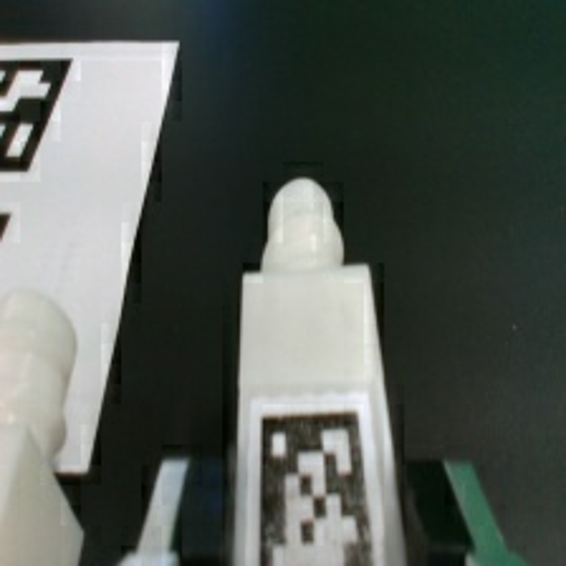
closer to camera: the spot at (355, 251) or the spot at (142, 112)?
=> the spot at (355, 251)
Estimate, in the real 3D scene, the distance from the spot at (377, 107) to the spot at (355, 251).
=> 2.1 inches
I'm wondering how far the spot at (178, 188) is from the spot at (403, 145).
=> 3.6 inches
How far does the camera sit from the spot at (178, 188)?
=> 6.2 inches
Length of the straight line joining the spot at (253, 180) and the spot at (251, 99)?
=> 1.3 inches
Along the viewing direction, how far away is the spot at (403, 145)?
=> 6.5 inches
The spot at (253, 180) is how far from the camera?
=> 6.3 inches
